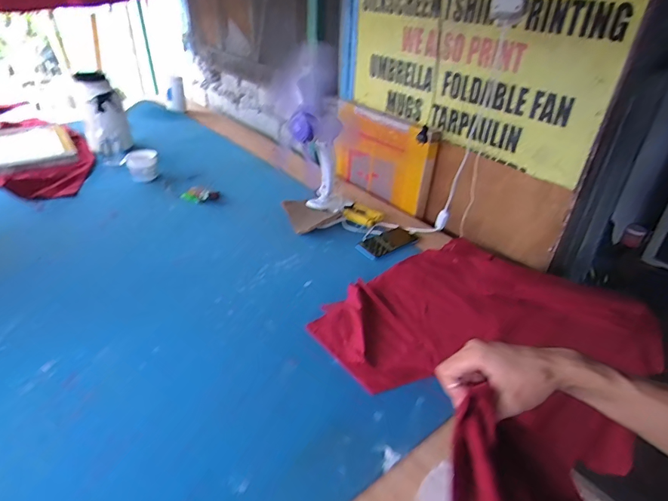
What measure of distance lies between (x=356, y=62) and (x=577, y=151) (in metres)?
0.746

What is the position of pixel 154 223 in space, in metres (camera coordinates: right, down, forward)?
(-0.483, -0.072, 1.138)

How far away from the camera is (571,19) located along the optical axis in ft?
2.994

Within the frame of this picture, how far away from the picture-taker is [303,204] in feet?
3.823

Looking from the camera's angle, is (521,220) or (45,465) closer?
(45,465)

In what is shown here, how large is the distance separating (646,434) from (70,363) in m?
0.832

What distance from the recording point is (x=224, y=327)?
842 mm

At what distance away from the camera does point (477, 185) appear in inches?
42.79

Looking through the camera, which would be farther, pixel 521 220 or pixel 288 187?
pixel 288 187

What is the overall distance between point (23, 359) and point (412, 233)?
88.9 cm

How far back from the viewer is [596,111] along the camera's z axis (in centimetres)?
90.2

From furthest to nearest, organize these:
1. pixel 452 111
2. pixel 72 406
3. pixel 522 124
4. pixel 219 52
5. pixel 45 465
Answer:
pixel 219 52 → pixel 452 111 → pixel 522 124 → pixel 72 406 → pixel 45 465

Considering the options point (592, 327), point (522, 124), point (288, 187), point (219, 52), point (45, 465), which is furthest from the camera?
point (219, 52)

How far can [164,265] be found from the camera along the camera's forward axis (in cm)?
99.3

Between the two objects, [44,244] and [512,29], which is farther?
[44,244]

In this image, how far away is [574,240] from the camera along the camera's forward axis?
49.42 inches

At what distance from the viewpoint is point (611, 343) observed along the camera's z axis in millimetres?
822

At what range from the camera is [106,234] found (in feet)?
3.611

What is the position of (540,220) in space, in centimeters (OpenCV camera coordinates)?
(51.3, -7.4, 105.1)

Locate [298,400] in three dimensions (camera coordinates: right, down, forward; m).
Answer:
(-0.061, 0.256, 0.722)

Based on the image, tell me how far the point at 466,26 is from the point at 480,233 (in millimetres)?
516

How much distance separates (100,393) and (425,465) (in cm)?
53.2

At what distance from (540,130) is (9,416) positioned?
1.164 m
